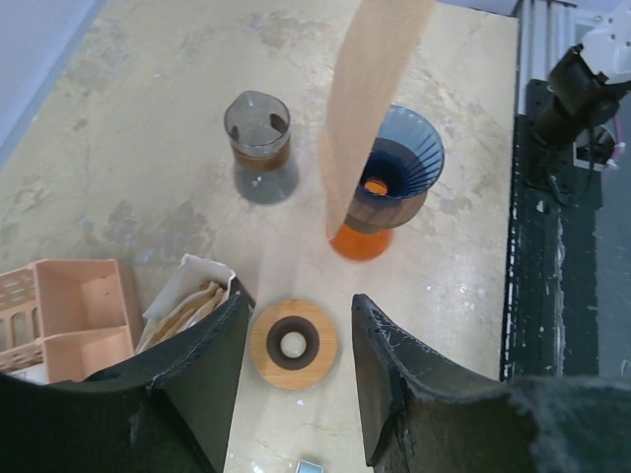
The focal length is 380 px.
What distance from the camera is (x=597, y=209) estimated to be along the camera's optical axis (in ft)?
1.758

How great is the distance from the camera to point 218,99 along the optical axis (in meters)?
0.585

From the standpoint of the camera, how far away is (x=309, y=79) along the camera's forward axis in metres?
0.606

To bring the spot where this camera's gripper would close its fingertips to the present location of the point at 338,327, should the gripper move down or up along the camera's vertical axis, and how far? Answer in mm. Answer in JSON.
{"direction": "down", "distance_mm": 83}

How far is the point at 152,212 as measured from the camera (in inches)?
20.23

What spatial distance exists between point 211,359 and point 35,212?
54.7cm

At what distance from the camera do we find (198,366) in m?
0.085

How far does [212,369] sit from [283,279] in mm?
393

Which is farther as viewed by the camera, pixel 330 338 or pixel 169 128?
pixel 169 128

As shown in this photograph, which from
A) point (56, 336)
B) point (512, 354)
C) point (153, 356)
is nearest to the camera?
point (153, 356)

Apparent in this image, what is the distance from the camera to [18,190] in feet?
1.695

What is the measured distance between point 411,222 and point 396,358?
455 millimetres

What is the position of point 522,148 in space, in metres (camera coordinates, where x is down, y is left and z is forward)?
(-0.137, -0.301, 0.569)

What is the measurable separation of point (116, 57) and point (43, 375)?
48.3 centimetres

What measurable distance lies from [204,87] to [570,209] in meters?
0.568

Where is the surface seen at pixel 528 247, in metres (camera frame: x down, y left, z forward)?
(0.011, -0.282, 0.515)

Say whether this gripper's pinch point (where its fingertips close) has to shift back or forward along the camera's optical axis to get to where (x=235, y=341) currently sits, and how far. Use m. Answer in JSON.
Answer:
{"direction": "back", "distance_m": 0.024}

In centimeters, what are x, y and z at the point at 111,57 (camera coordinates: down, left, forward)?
(-29.1, 33.3, 60.6)

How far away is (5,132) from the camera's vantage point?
0.552 meters

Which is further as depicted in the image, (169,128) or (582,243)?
(169,128)

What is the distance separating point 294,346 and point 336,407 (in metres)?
0.084

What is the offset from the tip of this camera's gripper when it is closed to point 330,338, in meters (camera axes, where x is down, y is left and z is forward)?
(0.088, -0.020, 0.292)

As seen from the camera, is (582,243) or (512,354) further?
(582,243)

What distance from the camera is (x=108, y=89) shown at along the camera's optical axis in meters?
0.583

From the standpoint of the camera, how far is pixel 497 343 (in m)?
0.472

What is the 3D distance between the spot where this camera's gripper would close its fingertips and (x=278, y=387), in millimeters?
331

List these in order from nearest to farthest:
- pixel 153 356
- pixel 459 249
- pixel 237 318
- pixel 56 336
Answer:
pixel 153 356
pixel 237 318
pixel 56 336
pixel 459 249
